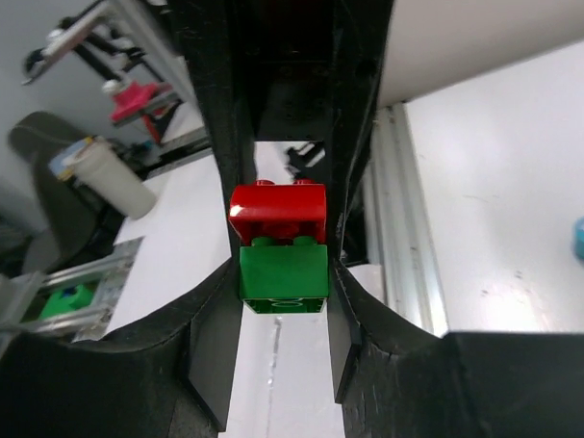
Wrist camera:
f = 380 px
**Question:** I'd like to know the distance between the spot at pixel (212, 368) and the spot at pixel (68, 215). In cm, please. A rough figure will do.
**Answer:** 195 centimetres

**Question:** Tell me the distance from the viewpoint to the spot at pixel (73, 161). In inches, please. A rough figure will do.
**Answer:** 30 inches

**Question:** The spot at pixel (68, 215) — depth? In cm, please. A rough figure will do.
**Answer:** 175 centimetres

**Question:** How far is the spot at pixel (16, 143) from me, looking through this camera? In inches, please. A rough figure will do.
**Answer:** 90 inches

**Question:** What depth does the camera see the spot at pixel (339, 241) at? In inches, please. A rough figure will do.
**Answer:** 6 inches

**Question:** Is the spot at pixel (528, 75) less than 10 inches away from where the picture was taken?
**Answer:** no

